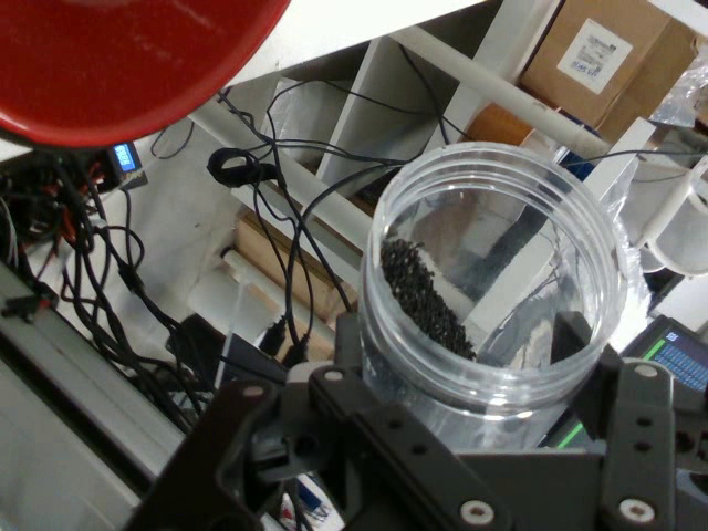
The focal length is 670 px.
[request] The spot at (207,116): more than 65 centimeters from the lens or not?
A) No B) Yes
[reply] B
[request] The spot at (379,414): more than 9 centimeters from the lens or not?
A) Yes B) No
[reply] A
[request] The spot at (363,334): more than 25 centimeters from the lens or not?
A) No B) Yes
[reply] A
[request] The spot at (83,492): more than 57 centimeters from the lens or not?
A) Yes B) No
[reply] B
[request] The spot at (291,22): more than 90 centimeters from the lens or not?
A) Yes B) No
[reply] B
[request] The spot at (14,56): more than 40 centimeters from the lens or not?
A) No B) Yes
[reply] A
